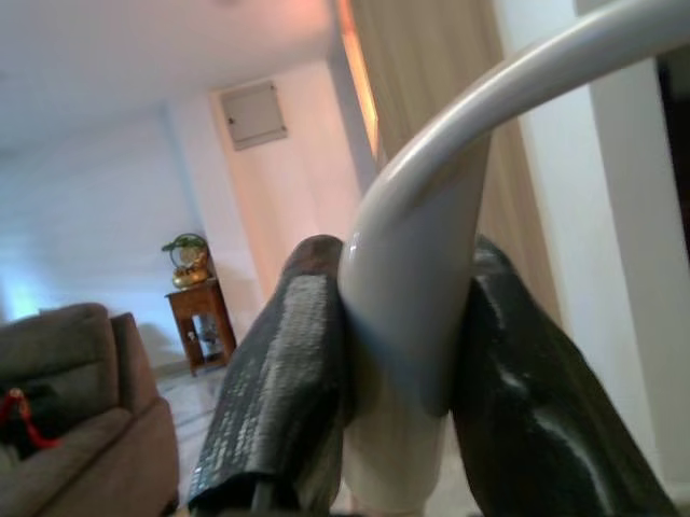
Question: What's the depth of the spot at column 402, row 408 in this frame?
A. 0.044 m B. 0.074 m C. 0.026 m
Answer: B

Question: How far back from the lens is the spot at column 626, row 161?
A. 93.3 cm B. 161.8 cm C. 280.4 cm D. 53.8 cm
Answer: A

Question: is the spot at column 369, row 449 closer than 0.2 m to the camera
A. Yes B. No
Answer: A

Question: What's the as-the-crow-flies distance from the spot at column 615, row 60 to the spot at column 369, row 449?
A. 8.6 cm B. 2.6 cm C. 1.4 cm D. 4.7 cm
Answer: A

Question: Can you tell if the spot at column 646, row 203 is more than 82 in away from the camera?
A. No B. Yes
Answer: A

